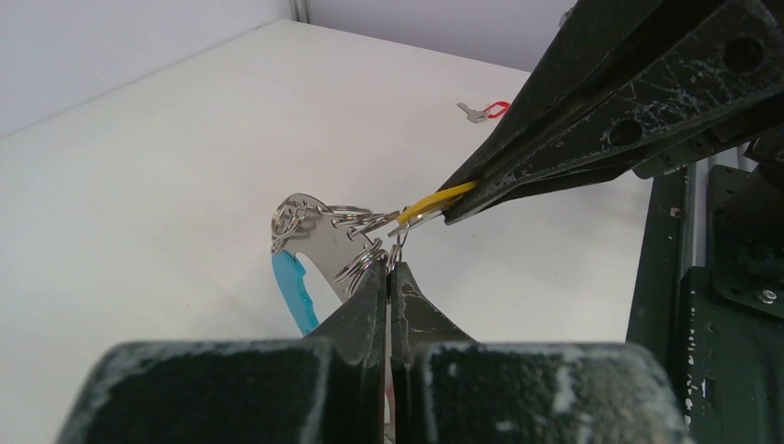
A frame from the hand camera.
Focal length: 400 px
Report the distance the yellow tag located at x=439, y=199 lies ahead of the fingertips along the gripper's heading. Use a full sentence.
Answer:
The approach depth from the fingertips to the yellow tag located at x=439, y=199 is about 24 millimeters.
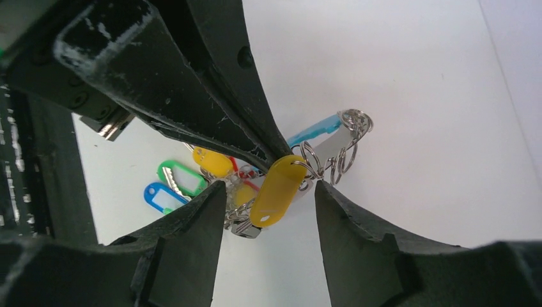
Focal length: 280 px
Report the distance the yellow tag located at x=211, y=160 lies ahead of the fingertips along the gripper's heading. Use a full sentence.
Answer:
The approach depth from the fingertips to the yellow tag located at x=211, y=160 is about 91 millimeters.
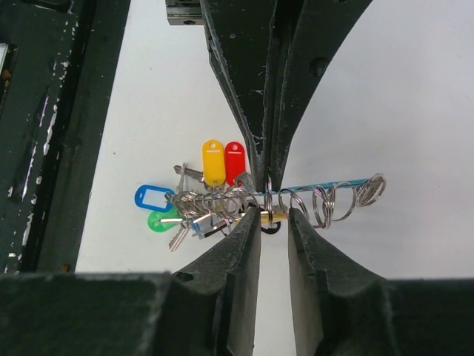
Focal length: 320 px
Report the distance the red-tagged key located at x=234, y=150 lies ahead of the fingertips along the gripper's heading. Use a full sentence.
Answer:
The approach depth from the fingertips to the red-tagged key located at x=234, y=150 is about 158 millimeters.
